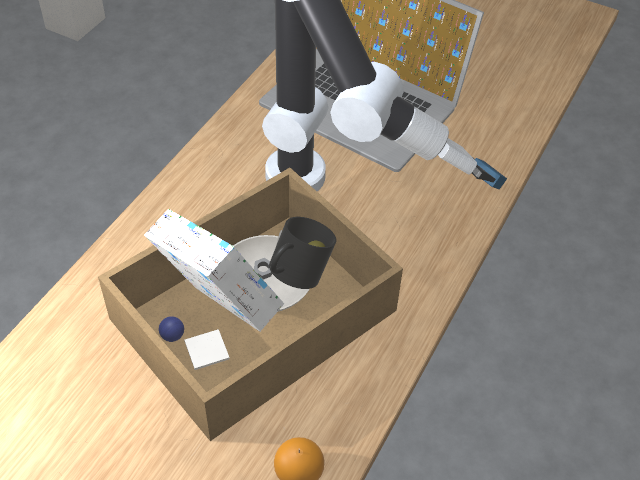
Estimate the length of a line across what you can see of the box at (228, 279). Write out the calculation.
True size ≈ 24.8 cm
Opposite edges: (161, 217), (270, 319)
Apparent size = √((270 - 161)² + (319 - 217)²) = 149 px
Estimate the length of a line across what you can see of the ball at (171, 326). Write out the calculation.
True size ≈ 4.2 cm
Opposite edges: (171, 316), (171, 341)
Apparent size = 341 - 316 = 25 px
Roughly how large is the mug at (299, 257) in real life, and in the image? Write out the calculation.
True size ≈ 12.5 cm
Opposite edges: (288, 284), (315, 220)
Apparent size = √((315 - 288)² + (284 - 220)²) = 69 px
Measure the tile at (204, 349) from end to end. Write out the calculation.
True size ≈ 5.8 cm
Opposite edges: (190, 354), (223, 344)
Apparent size = √((223 - 190)² + (354 - 344)²) = 34 px
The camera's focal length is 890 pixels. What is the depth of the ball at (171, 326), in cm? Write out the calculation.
Distance = focal length × true size / apparent size = 890 × 4.2 / 25 = 149.5 cm
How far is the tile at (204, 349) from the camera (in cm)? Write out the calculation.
Distance = focal length × true size / apparent size = 890 × 5.8 / 34 = 151.8 cm
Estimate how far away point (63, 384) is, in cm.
145.4
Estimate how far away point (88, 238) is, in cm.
258.3
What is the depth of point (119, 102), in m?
2.965
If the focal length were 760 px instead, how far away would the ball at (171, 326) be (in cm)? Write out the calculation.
Distance = focal length × true size / apparent size = 760 × 4.2 / 25 = 127.7 cm
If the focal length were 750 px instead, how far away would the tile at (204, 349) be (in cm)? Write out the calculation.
Distance = focal length × true size / apparent size = 750 × 5.8 / 34 = 127.9 cm
